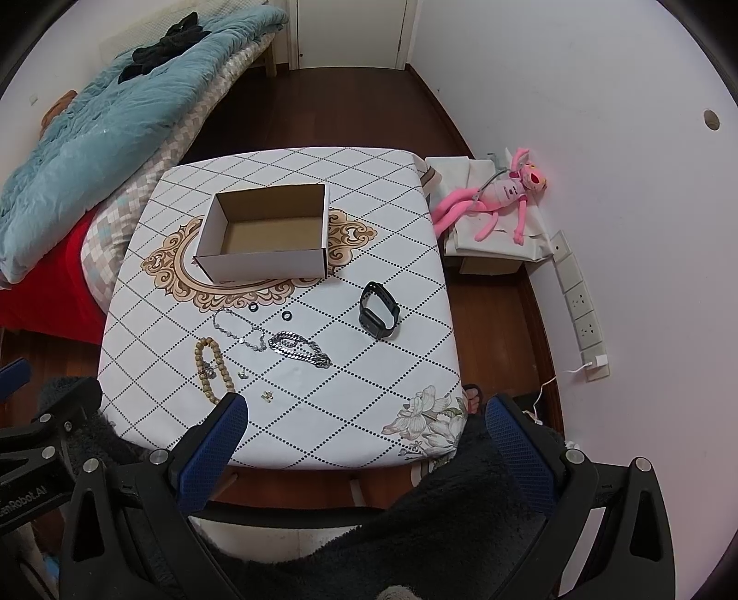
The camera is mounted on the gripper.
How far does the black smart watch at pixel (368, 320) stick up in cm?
3.3 cm
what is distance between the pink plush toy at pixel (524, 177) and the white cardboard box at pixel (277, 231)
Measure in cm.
71.9 cm
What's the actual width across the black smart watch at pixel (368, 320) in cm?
6.4 cm
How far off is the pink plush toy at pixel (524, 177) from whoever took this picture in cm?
68.3 cm
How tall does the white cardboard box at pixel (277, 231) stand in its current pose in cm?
6.8 cm
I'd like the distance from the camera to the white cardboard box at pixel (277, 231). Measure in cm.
41.7 cm
